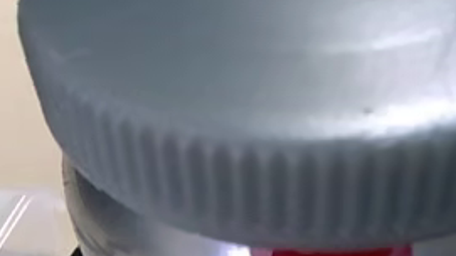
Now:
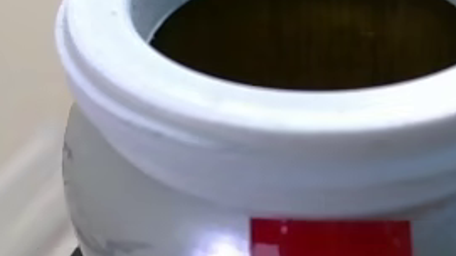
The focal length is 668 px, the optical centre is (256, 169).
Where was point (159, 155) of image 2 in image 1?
moved
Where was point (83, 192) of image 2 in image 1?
on the gripper
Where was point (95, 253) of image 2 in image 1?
on the gripper
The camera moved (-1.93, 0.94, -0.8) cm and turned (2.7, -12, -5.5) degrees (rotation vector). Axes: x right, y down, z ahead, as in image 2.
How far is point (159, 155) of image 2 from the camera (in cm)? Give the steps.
Match in image 1: it moved, so can't triangulate
Estimated depth ≈ 5.7 cm
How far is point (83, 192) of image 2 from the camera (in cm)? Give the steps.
Match in image 1: it moves with the camera, so can't triangulate
Estimated depth ≈ 7.0 cm
